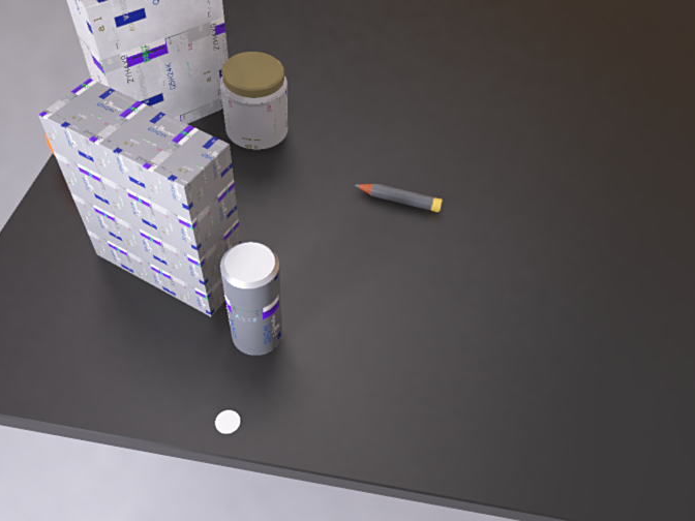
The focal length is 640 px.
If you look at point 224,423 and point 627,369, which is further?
point 627,369

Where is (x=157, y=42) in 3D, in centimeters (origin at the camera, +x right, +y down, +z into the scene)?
(-22.4, -25.8, 76.5)

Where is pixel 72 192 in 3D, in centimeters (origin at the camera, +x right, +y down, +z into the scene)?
(-27.7, -6.8, 65.7)

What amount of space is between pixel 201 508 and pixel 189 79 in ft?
2.622

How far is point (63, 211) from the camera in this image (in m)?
0.778

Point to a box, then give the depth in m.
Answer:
(148, 190), 0.572 m

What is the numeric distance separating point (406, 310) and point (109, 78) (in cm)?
43.9

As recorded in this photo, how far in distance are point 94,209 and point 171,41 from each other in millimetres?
246

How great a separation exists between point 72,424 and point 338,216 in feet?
1.226

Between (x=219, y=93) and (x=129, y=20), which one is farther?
(x=219, y=93)

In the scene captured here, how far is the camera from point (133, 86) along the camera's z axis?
78.5 centimetres

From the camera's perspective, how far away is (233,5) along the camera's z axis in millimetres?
1055

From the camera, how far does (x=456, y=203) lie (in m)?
0.826

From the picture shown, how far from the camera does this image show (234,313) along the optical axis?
61.8 cm

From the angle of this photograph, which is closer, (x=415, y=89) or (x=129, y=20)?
(x=129, y=20)

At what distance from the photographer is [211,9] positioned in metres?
0.781

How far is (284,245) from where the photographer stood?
30.22 inches

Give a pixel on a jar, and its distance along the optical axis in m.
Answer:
(254, 99), 0.791 m

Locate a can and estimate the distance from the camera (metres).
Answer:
[252, 297], 0.585 metres

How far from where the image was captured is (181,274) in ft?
2.175

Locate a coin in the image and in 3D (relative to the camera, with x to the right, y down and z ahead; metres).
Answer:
(228, 422), at (-0.117, 0.159, 0.631)
